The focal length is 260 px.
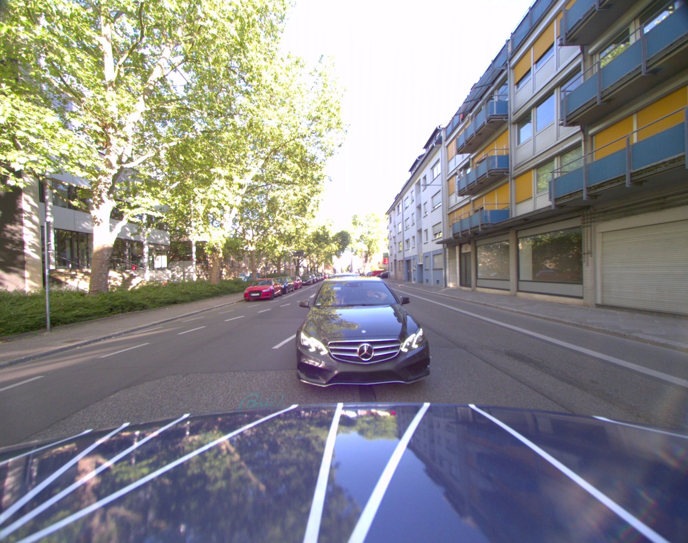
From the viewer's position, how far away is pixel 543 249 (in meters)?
16.9

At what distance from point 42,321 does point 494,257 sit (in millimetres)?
21021

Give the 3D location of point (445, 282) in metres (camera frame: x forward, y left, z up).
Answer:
(21.76, -8.64, -0.95)

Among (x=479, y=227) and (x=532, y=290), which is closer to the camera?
(x=532, y=290)

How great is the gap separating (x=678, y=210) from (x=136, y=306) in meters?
18.1

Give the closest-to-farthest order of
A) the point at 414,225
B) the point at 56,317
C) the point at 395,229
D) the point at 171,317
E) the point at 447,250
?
the point at 56,317 < the point at 171,317 < the point at 447,250 < the point at 414,225 < the point at 395,229

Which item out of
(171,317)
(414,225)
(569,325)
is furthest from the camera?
(414,225)

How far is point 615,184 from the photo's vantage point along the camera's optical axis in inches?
273

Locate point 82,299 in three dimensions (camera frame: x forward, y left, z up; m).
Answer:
(9.70, 10.03, -1.08)

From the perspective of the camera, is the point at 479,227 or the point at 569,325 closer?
the point at 569,325

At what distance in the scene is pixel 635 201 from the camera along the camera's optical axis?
7.68 metres

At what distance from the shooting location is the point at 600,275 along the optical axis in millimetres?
8791

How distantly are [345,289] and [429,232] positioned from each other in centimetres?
2281

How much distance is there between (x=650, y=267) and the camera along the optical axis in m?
7.40

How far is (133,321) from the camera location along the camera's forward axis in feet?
31.8

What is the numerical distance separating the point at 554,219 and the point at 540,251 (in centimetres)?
770

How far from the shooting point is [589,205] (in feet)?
27.1

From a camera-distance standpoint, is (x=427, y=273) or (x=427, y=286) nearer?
(x=427, y=286)

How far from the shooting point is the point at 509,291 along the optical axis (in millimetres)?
13702

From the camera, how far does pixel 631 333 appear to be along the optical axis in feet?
20.4

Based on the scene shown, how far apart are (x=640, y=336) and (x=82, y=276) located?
25897 mm

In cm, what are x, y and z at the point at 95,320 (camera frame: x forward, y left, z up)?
(887, 873, -174)

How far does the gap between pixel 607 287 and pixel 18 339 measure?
1759 centimetres
